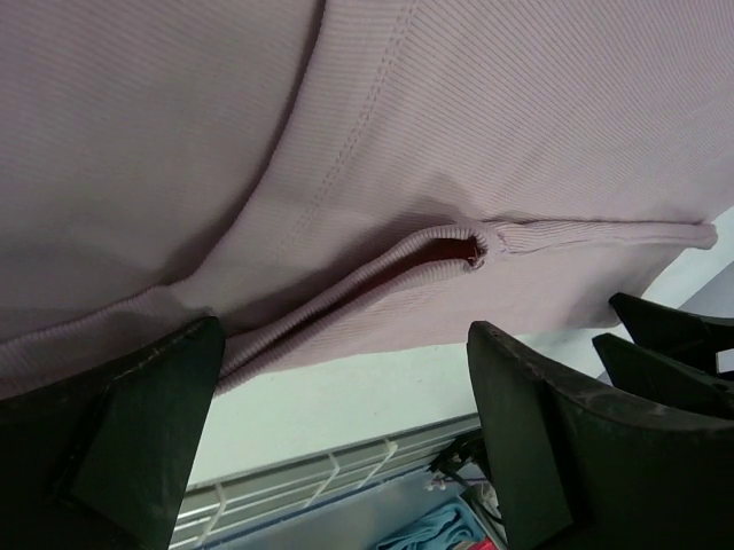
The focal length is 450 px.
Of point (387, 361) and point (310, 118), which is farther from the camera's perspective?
point (387, 361)

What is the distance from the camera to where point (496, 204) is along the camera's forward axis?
19.9cm

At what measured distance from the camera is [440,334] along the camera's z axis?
0.268m

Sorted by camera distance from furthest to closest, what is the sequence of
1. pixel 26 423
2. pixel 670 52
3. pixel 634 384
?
pixel 634 384, pixel 670 52, pixel 26 423

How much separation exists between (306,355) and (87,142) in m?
0.116

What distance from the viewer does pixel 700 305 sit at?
0.660 metres

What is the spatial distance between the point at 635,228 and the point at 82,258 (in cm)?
32.4

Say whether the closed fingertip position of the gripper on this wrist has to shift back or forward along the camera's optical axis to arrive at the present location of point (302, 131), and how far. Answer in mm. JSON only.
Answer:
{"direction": "back", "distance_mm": 28}

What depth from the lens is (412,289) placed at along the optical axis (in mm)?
193

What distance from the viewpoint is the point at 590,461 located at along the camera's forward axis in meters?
0.070

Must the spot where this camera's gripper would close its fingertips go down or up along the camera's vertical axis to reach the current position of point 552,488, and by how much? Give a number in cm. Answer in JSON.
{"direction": "down", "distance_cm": 2.2}

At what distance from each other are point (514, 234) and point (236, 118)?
0.154m

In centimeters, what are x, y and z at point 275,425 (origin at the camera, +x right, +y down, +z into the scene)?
(-4.5, 8.0, 24.7)

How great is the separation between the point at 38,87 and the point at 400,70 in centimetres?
8.5

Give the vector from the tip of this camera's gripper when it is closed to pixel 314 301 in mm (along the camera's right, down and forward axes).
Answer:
(-11, -8, 19)

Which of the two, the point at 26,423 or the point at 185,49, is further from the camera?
the point at 185,49

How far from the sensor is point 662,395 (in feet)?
1.044

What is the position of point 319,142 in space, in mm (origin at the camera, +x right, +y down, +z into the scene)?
(-11, -39, 127)

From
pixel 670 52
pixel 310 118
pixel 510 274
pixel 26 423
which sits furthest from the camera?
pixel 510 274

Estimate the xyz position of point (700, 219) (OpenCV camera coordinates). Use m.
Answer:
(0.293, -0.052, 0.382)

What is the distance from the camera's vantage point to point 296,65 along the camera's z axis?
108 mm

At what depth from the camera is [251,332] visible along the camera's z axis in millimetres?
165

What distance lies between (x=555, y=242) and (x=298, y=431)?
0.184 m

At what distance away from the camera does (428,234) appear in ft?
0.563

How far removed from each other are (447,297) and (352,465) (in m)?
0.214

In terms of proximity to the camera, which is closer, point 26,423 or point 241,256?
point 26,423

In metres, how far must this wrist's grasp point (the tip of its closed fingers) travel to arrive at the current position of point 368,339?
0.072
